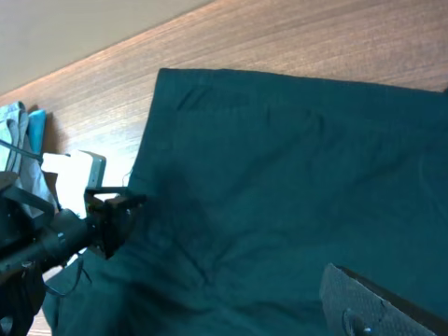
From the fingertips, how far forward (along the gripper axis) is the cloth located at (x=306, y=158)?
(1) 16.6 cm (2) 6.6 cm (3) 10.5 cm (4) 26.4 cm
(4)
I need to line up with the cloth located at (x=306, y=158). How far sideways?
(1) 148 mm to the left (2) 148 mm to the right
(2)
